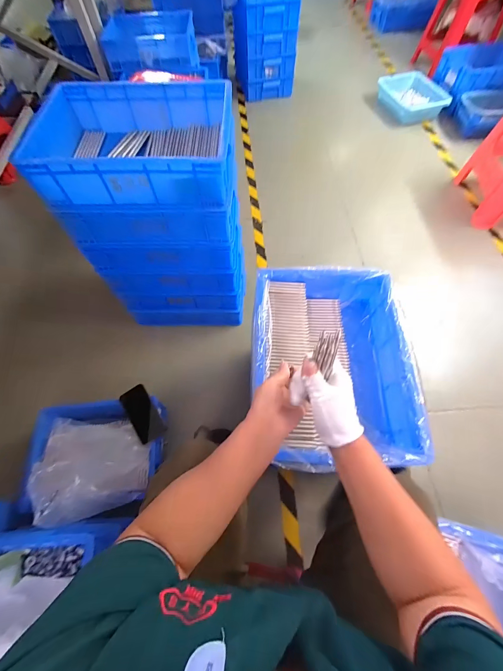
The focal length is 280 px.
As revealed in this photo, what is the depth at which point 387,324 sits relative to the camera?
0.612 meters

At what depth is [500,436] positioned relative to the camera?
3.719 feet

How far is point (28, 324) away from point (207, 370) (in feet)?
2.461

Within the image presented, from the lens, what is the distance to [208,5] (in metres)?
1.542

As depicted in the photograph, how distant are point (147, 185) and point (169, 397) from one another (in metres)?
0.632

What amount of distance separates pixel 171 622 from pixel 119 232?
725 millimetres

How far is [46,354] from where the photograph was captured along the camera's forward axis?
3.707 feet

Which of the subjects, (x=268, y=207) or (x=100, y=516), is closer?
(x=100, y=516)

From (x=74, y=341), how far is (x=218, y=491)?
3.732 feet

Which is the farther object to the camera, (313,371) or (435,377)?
(435,377)

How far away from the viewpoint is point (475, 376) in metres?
1.227

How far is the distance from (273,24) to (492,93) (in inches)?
45.83

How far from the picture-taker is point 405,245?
1335 millimetres

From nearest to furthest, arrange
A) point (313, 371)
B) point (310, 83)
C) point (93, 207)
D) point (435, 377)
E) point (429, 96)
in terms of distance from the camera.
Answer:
point (313, 371), point (93, 207), point (435, 377), point (429, 96), point (310, 83)

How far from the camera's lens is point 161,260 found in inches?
31.73

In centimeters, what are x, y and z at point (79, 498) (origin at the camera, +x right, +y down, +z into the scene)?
(-36.4, 34.3, 59.4)

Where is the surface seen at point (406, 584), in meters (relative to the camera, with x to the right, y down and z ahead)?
(0.178, 0.285, 0.321)

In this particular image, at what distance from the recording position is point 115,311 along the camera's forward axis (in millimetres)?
1407

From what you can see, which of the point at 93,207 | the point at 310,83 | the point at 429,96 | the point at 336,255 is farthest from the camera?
the point at 310,83

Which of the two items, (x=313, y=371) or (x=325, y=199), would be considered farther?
(x=325, y=199)

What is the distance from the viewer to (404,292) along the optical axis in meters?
1.394

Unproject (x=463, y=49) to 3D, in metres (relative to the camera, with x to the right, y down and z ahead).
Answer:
(1.128, -1.516, 1.491)

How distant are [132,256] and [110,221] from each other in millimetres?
138
